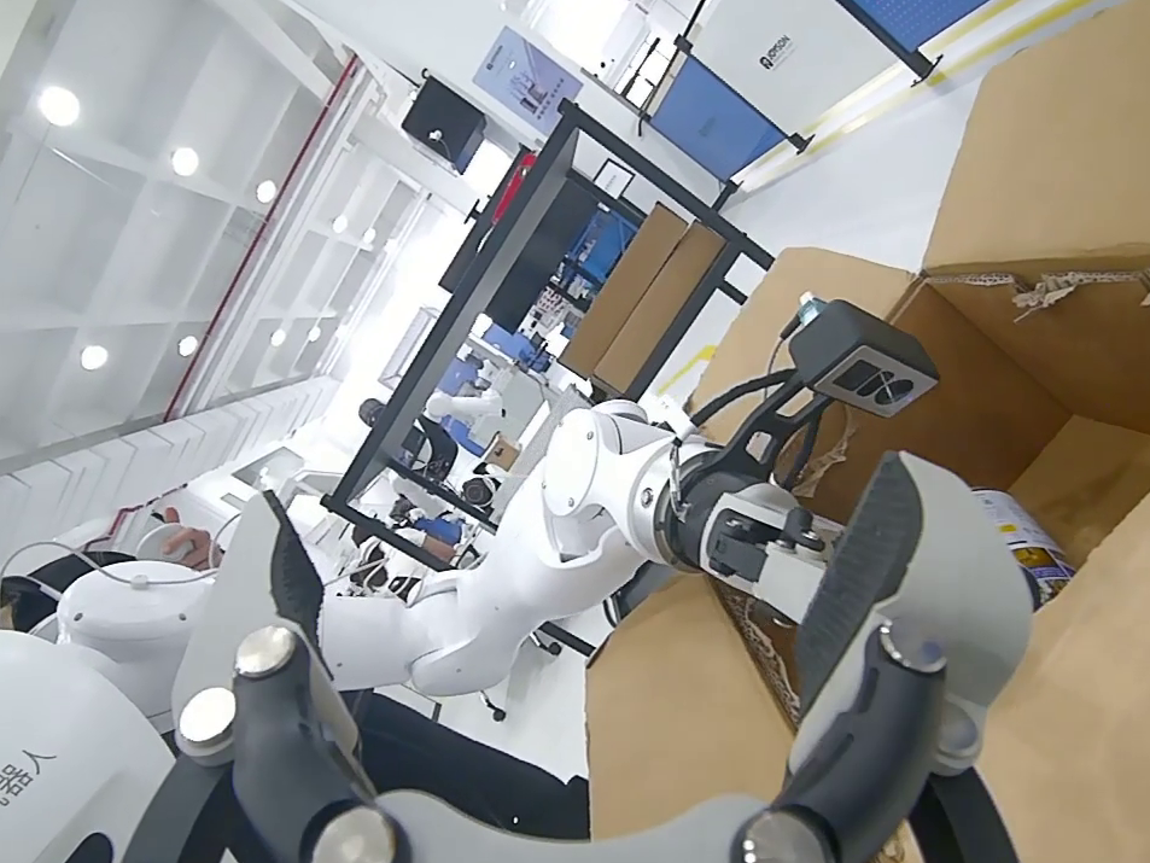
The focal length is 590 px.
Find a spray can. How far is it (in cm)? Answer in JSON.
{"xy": [1041, 558], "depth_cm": 30.5}
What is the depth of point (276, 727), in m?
0.069
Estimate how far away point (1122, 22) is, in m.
0.247
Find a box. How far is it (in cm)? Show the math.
Location: (655, 274)
Edges: (591, 377), (689, 225)
Size in the image = sqrt((689 - 591)^2 + (377 - 225)^2) = 181 px
Actual size: about 29.8 cm
Distance = focal length * actual size / size in the image = 590 * 29.8 / 181 = 97.1 cm
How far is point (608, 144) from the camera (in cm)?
91.2
